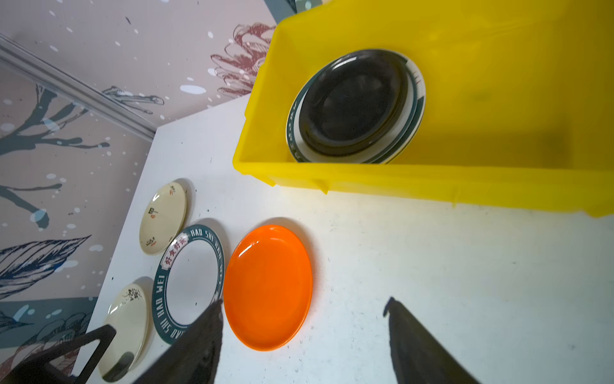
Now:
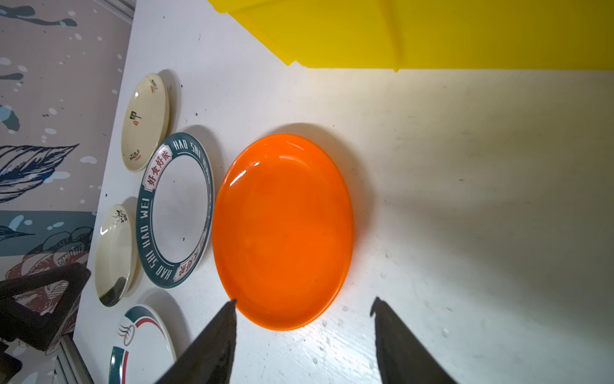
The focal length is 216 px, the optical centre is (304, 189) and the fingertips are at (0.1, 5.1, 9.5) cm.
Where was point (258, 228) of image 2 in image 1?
[255, 283]
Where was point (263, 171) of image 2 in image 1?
[259, 247]
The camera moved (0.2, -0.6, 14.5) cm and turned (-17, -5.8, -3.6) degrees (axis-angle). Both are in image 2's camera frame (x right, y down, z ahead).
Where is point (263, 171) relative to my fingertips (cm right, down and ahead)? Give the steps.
In image 1: (259, 247)
Lens distortion: small
With the camera's turn undone = (259, 247) rotated by (17, 5.8, 3.6) degrees = (281, 179)
Disparity in x = 281 - 263 = 18 px
Pixels from centre = 281 - 304 = -23 px
Depth = (focal length * move right - pixels from centre * move ahead) / disparity = (216 * 0.2 - (-23) * 14.5) / 18 = (43.2 - (-333.5)) / 18 = 376.7 / 18 = 20.9 cm
Right of the camera = (x - centre x) * depth / focal length = (263 - 304) * 20.9 / 216 = -4.0 cm
Down from the camera = (y - centre y) * depth / focal length = (171 - 189) * 20.9 / 216 = -1.7 cm
From the fingertips = (right, down, depth) - fingertips = (-4.0, -1.7, 20.9) - (0.1, 5.1, 9.5) = (-4.1, -6.8, 11.4) cm
Is that point where the fingertips would close? no
